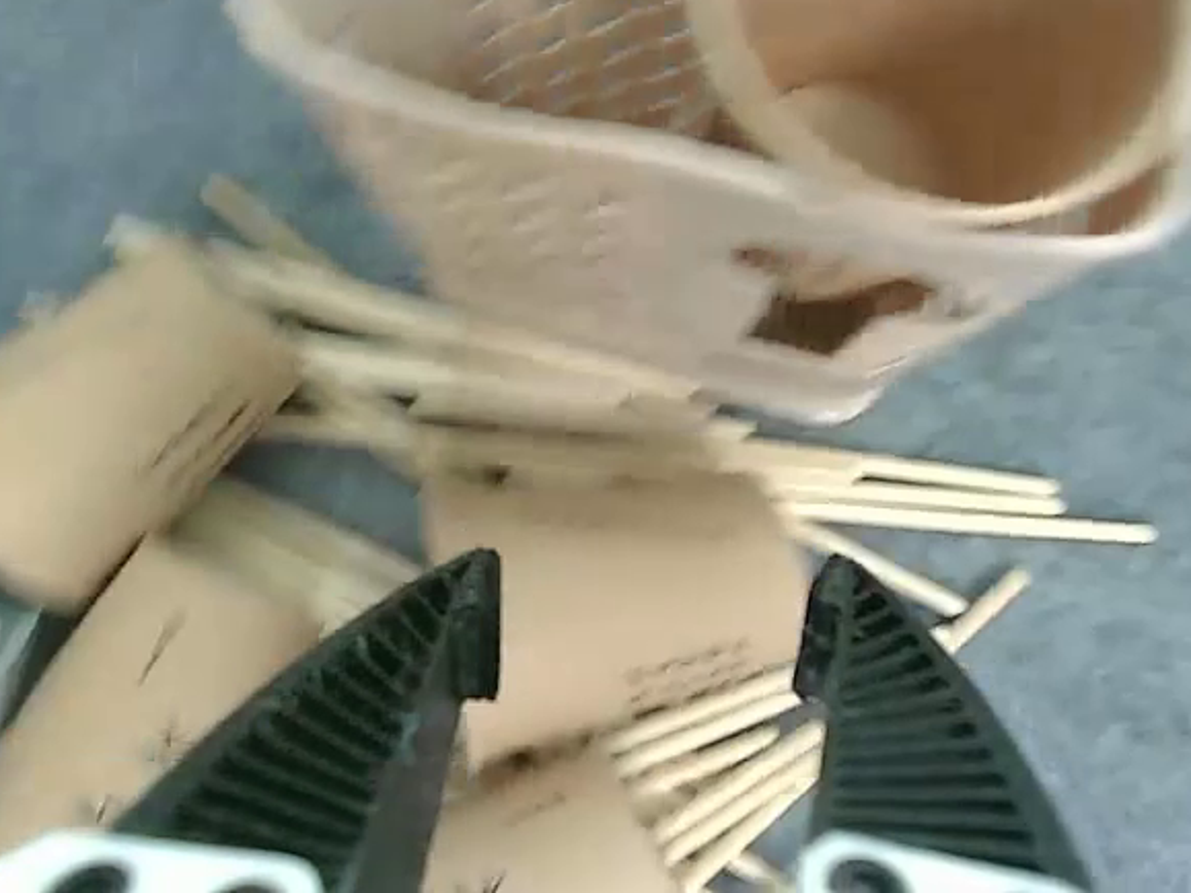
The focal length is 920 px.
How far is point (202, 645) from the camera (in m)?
0.23
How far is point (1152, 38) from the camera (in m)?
0.14
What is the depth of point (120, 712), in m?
0.22
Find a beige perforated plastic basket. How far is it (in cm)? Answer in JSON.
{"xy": [494, 58], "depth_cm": 24.9}
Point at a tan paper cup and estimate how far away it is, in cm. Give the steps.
Position in the image: (60, 445)
Edges: (9, 336), (178, 508)
Apparent span = sqrt((178 - 9)^2 + (508 - 336)^2) = 241 px
Actual span ≈ 6.0 cm
Distance = focal length * actual span / apparent span = 920 * 6.0 / 241 = 22.9 cm
